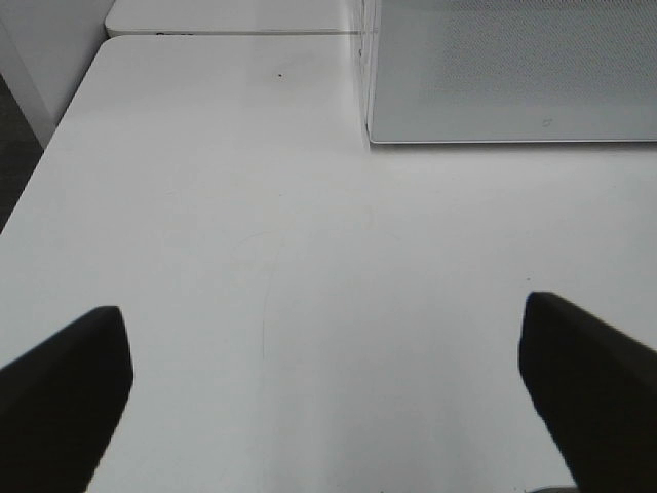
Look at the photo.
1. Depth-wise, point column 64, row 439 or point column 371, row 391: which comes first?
point column 64, row 439
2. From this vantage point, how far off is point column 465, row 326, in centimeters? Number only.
41.0
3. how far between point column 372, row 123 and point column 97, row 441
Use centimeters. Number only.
43.6
